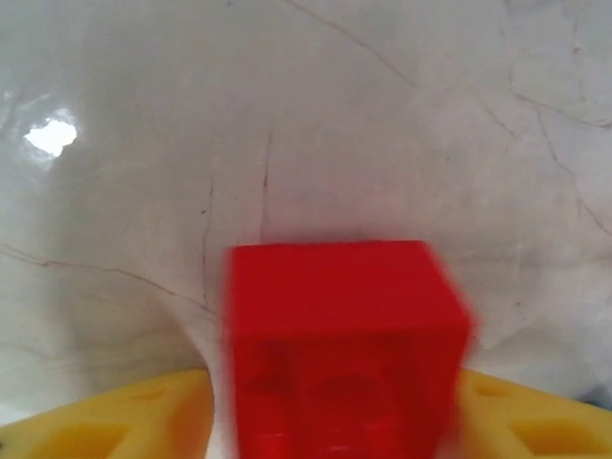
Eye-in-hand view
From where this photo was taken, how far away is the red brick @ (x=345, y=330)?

62 millimeters.

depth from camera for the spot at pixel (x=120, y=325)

82 millimeters.

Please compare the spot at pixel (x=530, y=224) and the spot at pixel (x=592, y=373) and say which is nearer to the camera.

The spot at pixel (x=530, y=224).

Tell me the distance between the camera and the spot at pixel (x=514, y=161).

75 millimeters.

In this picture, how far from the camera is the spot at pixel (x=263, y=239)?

77 millimeters.

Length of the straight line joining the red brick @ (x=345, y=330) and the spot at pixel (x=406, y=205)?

25 millimeters.

